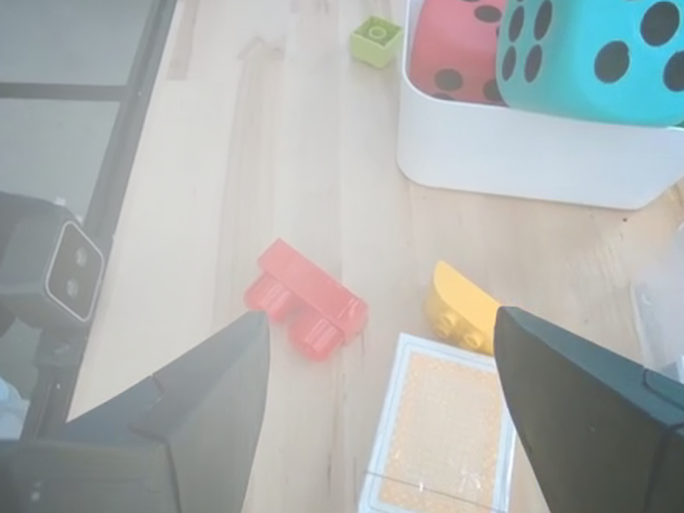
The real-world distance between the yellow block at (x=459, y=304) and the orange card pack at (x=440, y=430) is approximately 2.5 in.
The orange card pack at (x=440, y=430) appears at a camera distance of 9.5 in.
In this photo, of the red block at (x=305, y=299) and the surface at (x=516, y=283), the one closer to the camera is the red block at (x=305, y=299).
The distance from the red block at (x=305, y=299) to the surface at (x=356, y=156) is 5.2 in.
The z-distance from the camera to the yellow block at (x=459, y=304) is 10.3 in.
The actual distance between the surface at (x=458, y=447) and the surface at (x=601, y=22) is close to 7.7 in.
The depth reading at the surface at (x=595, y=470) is 2.9 in.
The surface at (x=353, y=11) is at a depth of 16.9 in.
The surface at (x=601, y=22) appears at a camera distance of 7.9 in.
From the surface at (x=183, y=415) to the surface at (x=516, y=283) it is 10.7 in.
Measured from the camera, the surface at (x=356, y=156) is 13.7 in away.
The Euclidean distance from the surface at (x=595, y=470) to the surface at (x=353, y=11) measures 17.0 in.
